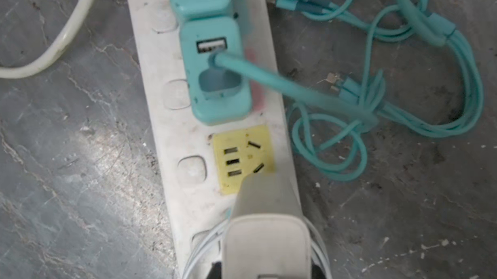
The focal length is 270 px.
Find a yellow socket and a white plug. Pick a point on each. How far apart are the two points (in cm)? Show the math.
Yellow socket: at (240, 156), depth ~ 16.0 cm
White plug: at (265, 248), depth ~ 7.9 cm
Offset in the image plane ~ 2.2 cm
Depth offset = 16.0 - 7.9 = 8.1 cm
Distance = sqrt(offset in the image plane**2 + depth offset**2) = sqrt(2.2**2 + 8.1**2) = 8.4 cm
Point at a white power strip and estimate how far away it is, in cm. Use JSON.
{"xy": [146, 59], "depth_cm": 15.3}
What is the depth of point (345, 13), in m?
0.19
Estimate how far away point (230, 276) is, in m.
0.08
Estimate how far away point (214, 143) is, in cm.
15.8
